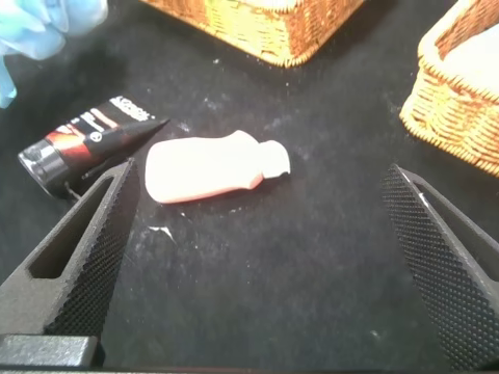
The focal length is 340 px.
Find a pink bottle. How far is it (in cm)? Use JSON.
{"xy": [212, 165], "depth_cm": 26.9}
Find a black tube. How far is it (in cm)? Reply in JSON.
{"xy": [87, 145], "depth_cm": 30.5}
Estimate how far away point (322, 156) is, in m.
0.278
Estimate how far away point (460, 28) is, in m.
0.239
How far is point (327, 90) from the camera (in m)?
0.306
